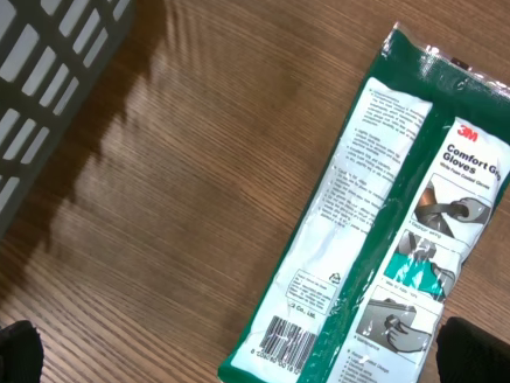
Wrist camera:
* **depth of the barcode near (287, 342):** 26.8cm.
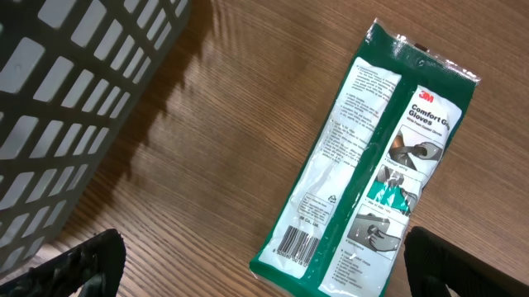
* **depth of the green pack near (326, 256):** 27.1cm.
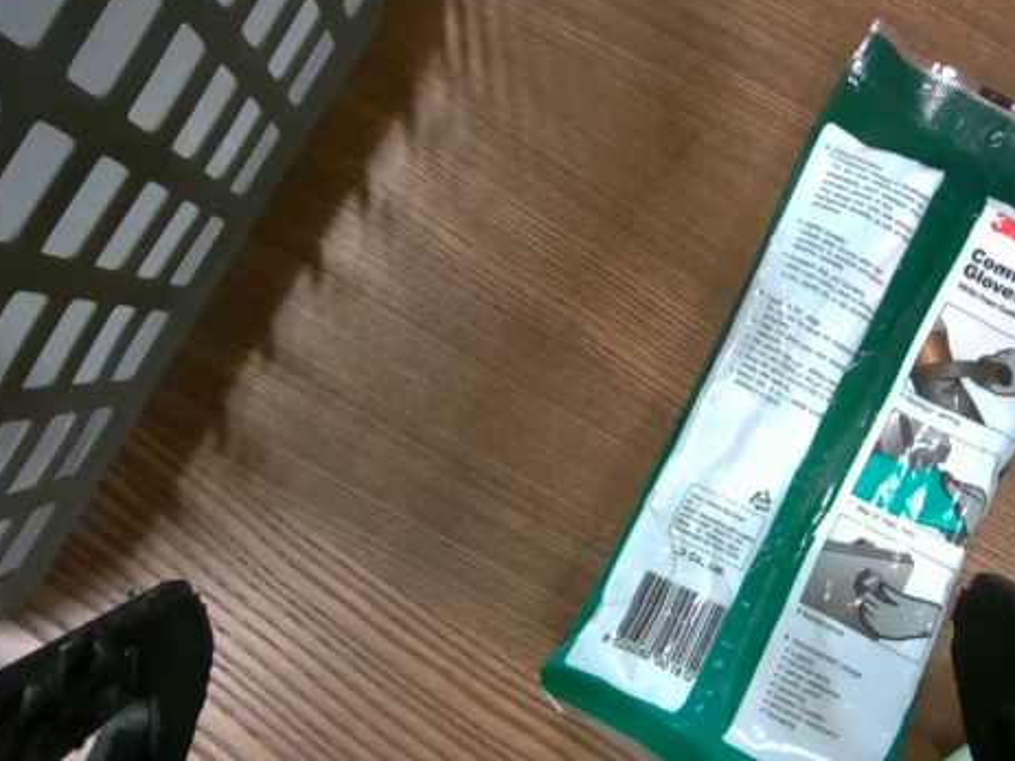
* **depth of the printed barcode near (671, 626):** 27.0cm.
